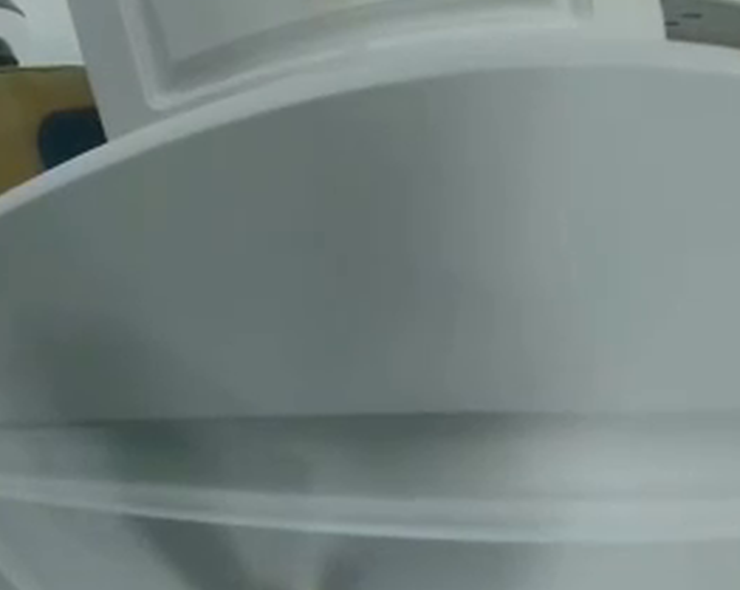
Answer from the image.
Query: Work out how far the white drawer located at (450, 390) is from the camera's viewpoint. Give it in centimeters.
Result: 7.8 cm
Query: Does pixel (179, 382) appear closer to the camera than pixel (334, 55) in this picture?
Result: yes
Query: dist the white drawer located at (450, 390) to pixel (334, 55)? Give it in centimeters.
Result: 26.1 cm
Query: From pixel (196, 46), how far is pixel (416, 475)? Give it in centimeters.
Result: 31.1 cm
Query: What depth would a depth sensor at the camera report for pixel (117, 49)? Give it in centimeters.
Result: 27.8 cm
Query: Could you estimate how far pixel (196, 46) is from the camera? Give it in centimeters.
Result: 27.7 cm
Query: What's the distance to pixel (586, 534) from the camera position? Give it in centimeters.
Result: 8.4 cm
